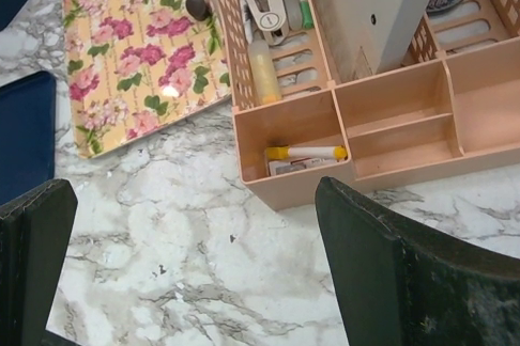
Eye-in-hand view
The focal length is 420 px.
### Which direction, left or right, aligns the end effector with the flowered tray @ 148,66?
left

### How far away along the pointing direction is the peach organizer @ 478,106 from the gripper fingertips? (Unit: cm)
15.5

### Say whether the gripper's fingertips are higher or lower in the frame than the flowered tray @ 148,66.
lower

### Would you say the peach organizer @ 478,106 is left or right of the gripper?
right

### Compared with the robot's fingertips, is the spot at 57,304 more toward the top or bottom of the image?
bottom

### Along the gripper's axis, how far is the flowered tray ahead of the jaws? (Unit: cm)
32.1

